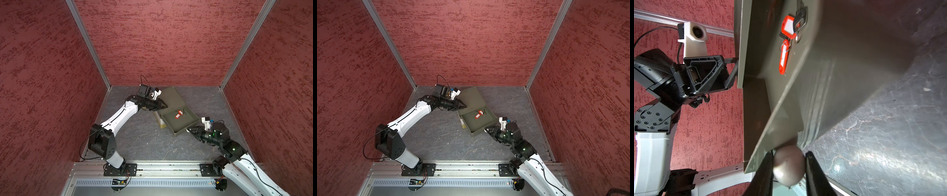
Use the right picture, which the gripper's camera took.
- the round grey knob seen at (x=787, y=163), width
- 2.4 centimetres
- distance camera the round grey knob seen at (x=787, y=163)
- 8.2 centimetres
